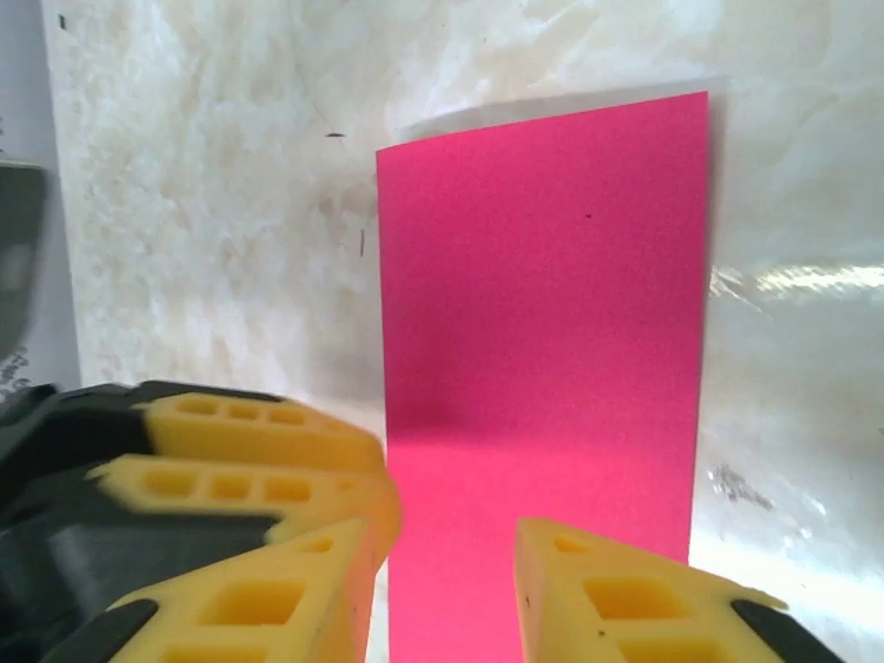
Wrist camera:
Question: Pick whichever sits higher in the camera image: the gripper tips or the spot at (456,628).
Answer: The gripper tips.

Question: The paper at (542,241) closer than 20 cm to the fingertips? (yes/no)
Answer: Yes.

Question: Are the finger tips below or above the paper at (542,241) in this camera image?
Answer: Below.

